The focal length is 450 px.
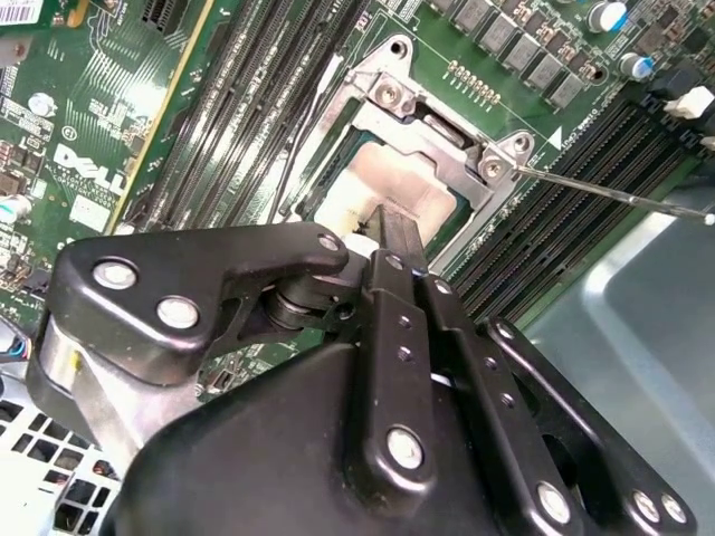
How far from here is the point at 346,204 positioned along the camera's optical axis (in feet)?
0.540

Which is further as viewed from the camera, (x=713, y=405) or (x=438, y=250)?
(x=438, y=250)

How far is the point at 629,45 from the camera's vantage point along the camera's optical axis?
0.145 meters

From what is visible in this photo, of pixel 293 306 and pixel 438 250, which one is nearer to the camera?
pixel 293 306

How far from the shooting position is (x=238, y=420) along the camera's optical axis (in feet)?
0.201

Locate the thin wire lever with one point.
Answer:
(630,200)

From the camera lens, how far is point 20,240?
0.180 m

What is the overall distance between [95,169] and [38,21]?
58 mm

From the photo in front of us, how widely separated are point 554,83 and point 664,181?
0.209ft

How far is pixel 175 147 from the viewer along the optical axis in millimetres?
156

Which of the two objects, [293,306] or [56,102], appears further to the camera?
[56,102]

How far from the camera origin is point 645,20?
0.463ft

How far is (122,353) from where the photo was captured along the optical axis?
66 millimetres

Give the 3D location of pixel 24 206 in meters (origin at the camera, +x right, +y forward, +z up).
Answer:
(-0.129, 0.171, 0.023)

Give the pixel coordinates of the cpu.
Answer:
(392, 180)

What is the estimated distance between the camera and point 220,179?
0.164 meters

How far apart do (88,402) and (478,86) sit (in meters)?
0.144

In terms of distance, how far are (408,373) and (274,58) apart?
115mm

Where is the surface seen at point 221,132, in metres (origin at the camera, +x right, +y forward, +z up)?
(-0.047, 0.155, 0.047)
